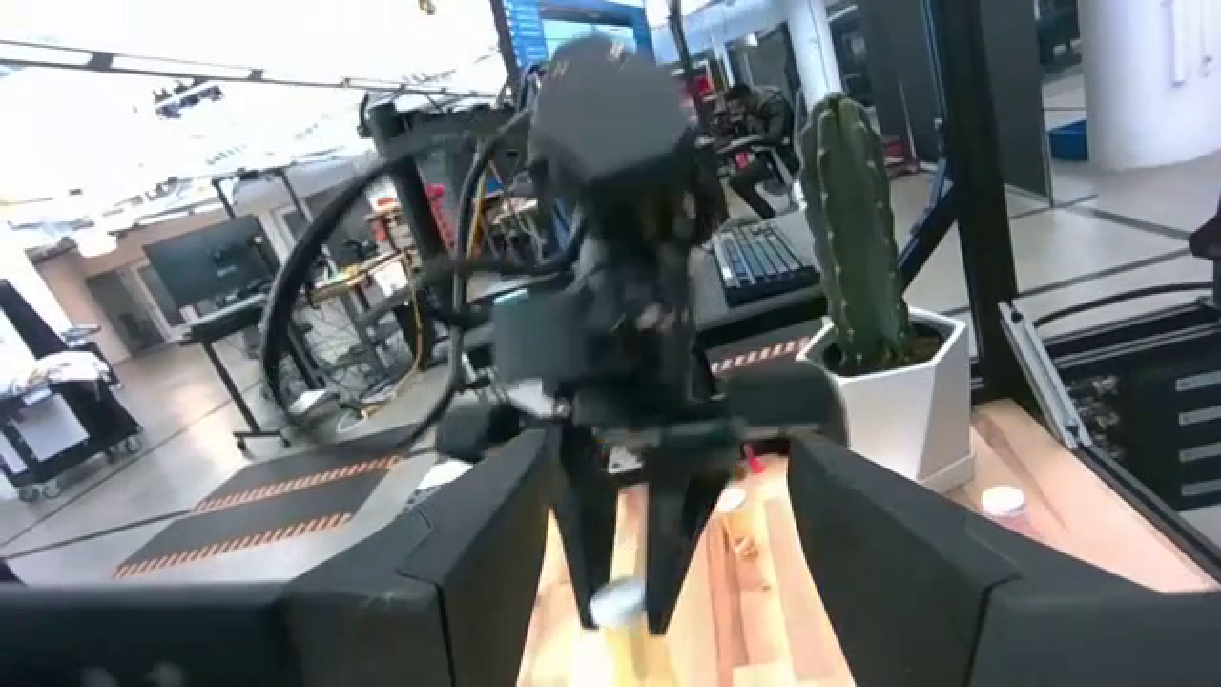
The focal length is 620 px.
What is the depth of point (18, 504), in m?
4.54
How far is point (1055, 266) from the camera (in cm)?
276.9
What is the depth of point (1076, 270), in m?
2.68
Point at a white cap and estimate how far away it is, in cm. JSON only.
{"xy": [617, 603], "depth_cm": 24.9}
